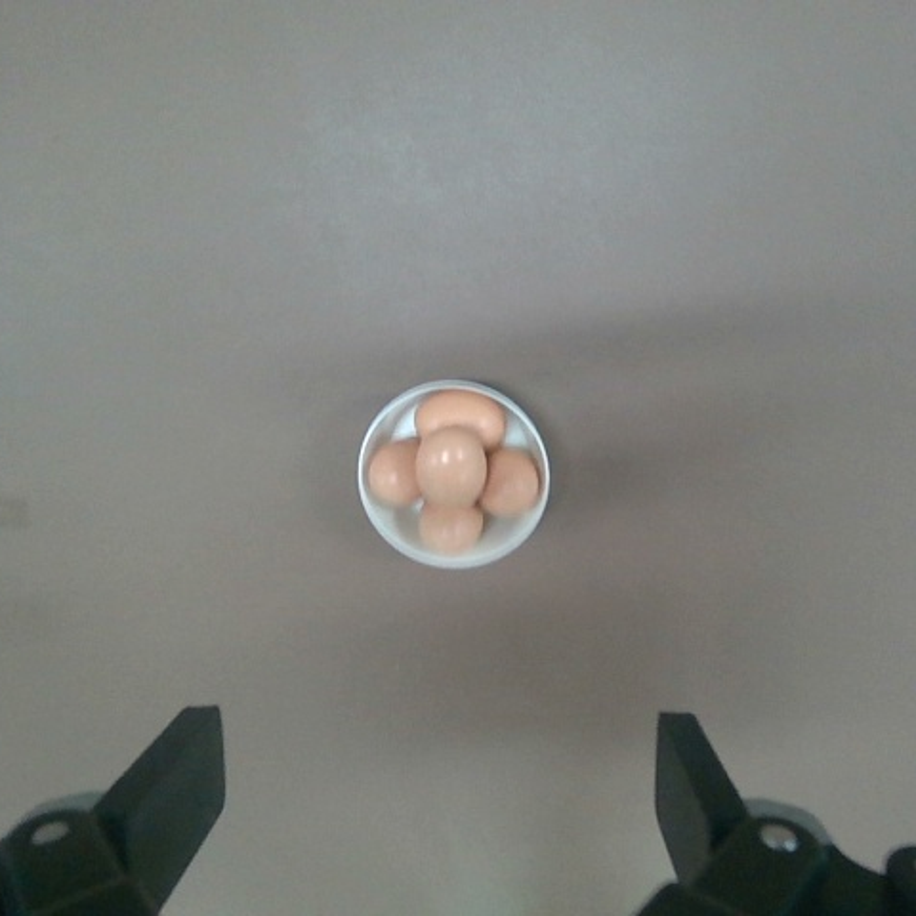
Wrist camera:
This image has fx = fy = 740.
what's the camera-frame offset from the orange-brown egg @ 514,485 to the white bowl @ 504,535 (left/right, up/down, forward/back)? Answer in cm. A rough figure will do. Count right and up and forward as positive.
-1, -3, 2
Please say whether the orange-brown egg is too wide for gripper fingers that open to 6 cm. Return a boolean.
false
